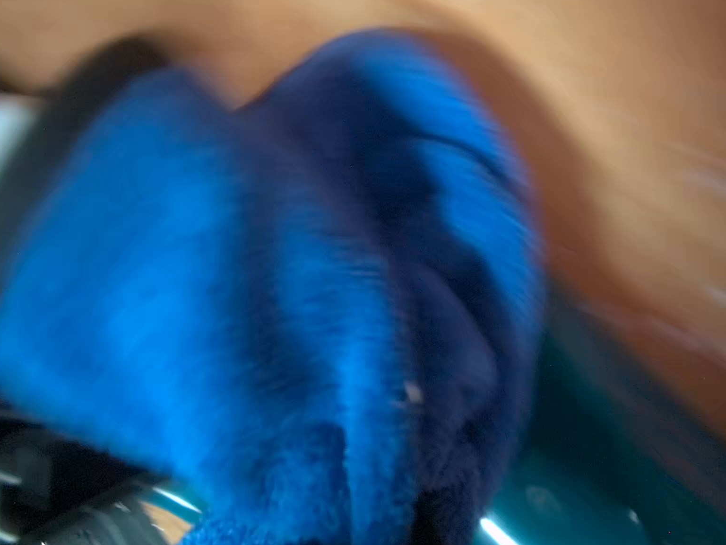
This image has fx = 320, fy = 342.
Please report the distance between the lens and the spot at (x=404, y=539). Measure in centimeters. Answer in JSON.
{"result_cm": 6.9}
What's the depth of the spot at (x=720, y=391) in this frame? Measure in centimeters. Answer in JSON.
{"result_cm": 8.9}
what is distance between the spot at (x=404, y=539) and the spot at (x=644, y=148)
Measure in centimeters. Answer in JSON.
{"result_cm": 11.4}
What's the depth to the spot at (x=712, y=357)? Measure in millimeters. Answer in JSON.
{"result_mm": 88}
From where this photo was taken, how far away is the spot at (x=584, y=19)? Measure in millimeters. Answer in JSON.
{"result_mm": 88}
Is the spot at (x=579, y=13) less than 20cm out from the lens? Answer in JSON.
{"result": true}
